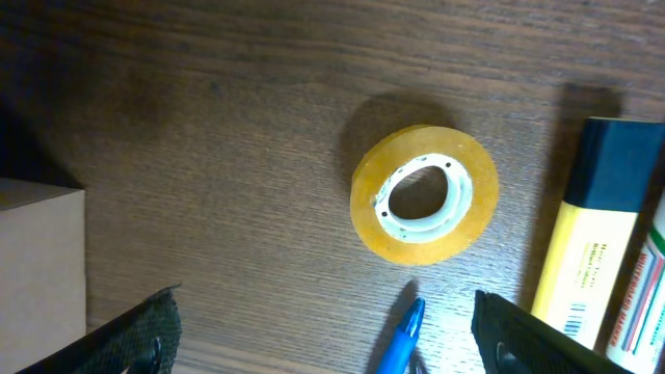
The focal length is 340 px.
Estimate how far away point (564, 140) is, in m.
0.141
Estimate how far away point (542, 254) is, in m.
0.152
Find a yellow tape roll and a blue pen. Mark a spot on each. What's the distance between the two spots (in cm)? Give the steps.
Yellow tape roll: pixel (411, 242), depth ≈ 13.4 cm
Blue pen: pixel (396, 349), depth ≈ 15.7 cm
Difference across the image ≈ 5.4 cm
Depth difference = 15.7 − 13.4 = 2.3 cm
Straight-line distance = √(difference across the image² + depth difference²) = √(5.4² + 2.3²) = 5.9 cm
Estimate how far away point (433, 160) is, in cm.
12.9
